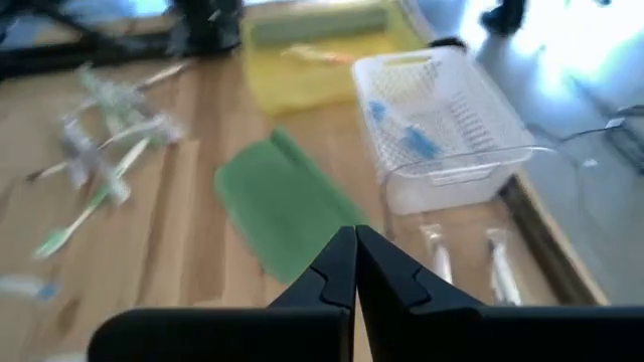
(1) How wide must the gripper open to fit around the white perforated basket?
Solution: about 0.152 meters
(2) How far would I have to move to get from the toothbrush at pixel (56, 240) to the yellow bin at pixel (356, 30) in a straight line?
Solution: about 0.535 meters
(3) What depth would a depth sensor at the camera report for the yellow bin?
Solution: about 0.580 meters
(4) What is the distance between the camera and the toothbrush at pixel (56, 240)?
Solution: about 0.359 meters
